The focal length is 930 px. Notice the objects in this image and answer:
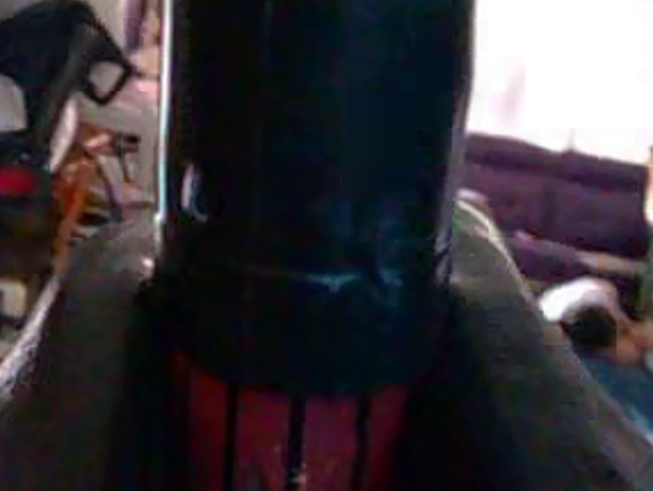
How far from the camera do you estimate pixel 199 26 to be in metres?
0.06

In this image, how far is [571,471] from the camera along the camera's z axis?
6.4 cm

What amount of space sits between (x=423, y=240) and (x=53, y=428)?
29mm

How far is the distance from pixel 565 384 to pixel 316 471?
0.02 m

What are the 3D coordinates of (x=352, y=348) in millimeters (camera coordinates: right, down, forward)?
(2, 7, 67)

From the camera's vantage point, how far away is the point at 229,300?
67mm

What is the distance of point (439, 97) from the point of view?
65 mm

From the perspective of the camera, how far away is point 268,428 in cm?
6.9

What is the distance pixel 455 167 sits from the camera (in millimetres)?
70

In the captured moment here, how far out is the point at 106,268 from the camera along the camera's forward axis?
2.89 inches

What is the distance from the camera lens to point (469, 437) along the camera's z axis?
69 mm

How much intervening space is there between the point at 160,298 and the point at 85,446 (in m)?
0.01

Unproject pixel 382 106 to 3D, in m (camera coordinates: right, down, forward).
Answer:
(0.004, -0.009, 0.063)

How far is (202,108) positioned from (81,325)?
1.9 centimetres

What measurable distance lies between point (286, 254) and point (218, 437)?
16 millimetres

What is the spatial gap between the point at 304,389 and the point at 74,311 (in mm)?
18

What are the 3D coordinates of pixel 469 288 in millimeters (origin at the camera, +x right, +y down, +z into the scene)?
(11, 3, 78)

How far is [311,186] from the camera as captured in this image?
0.209 ft
